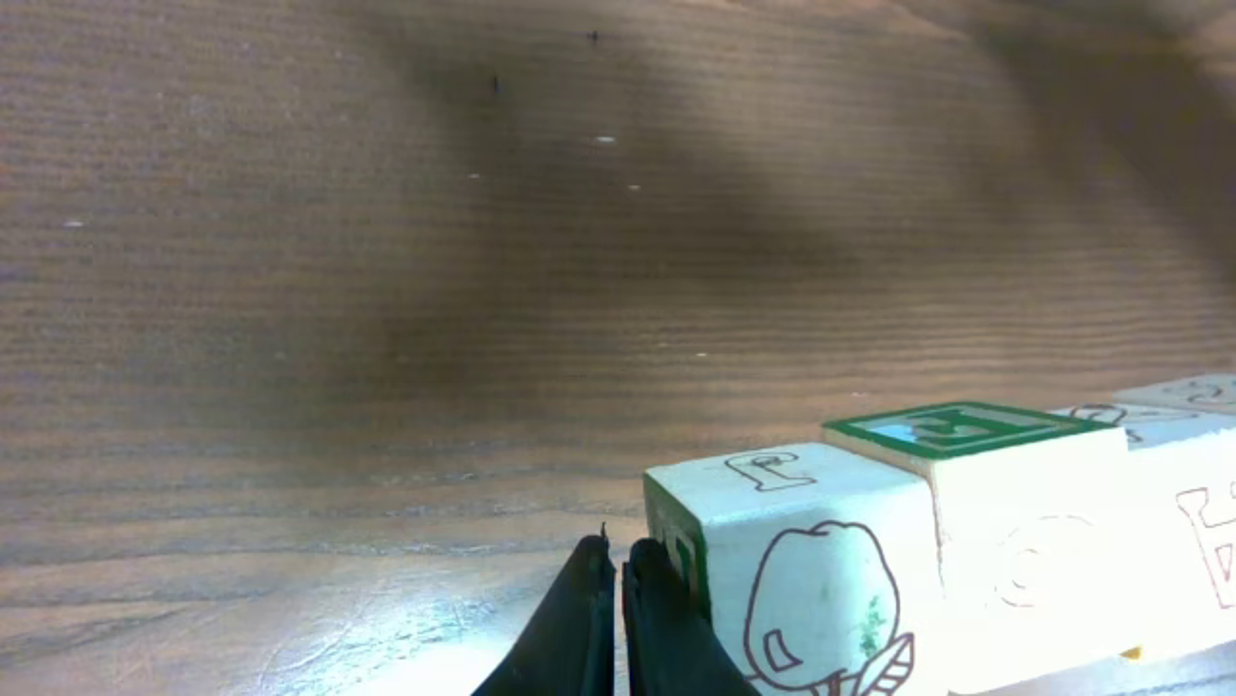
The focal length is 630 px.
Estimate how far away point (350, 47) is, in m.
0.179
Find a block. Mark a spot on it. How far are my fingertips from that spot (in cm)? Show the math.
Where the fingertips would meet: pixel (617, 572), depth: about 9.5 cm
Block: pixel (792, 524), depth: about 7.4 cm
Ahead = object depth - fingertip depth = 7.4 - 9.5 = -2.1 cm
Right of the fingertips: about 2.1 cm
Down from the fingertips: about -1.3 cm
Distance = sqrt(ahead^2 + right^2 + down^2) = sqrt((-2.1)^2 + 2.1^2 + (-1.3)^2) = 3.2 cm
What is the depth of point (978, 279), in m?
0.237
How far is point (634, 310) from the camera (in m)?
0.195
